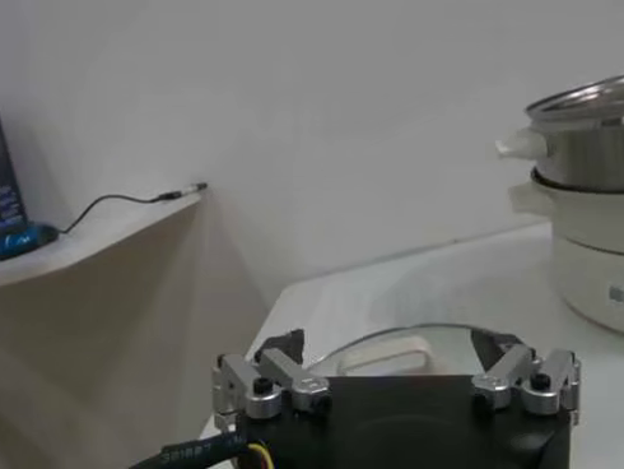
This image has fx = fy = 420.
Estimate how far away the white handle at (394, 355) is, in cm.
37.3
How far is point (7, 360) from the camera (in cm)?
89.6
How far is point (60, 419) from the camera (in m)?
0.934
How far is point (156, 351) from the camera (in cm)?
86.2
